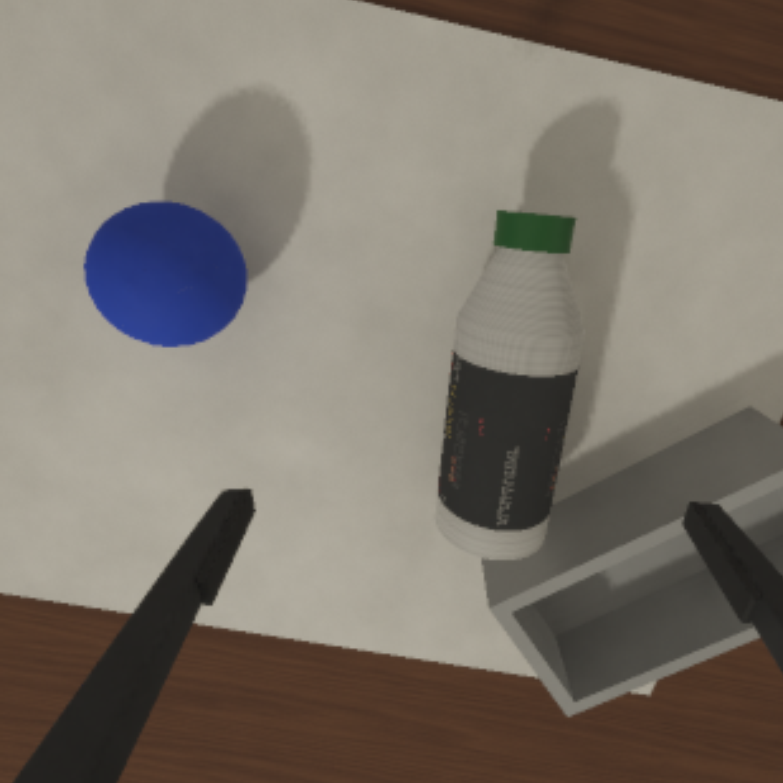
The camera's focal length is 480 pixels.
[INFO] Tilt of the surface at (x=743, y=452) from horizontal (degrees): 90
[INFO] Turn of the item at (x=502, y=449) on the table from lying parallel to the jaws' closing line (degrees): 86
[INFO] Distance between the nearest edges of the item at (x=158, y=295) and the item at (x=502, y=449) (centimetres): 8.7
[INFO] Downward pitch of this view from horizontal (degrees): 67
